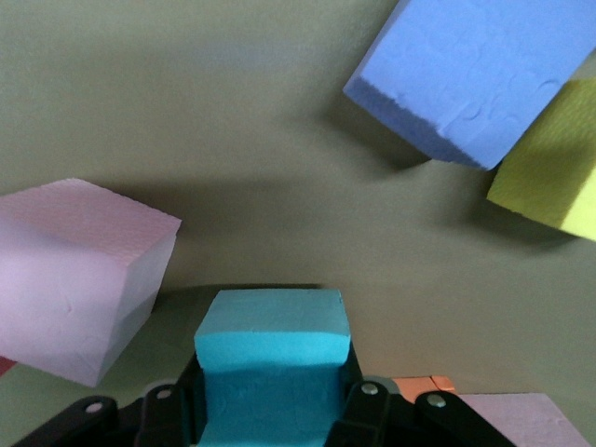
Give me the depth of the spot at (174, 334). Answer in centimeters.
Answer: 21.0
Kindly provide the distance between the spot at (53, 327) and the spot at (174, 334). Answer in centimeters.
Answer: 7.4
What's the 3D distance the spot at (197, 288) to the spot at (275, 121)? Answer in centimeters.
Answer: 10.1
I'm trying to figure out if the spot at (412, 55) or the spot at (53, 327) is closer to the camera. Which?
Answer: spot at (412, 55)
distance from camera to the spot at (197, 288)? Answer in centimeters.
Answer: 20.2
